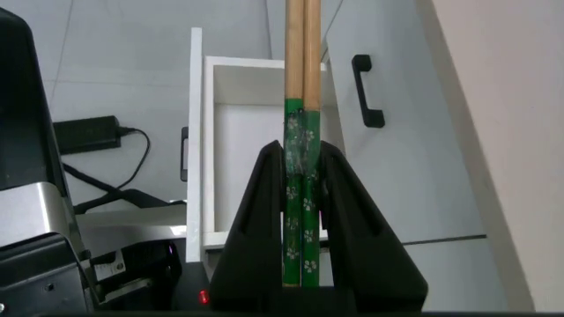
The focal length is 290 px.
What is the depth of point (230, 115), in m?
0.625
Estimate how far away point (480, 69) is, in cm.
23.0
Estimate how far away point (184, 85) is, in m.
1.009
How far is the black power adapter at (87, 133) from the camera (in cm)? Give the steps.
Actual size: about 10.2 cm
Opposite edges: (86, 119), (90, 150)
Size in the image = sqrt((90 - 86)^2 + (150 - 119)^2) = 31 px
Distance = focal length * actual size / size in the image = 290 * 10.2 / 31 = 95.4 cm
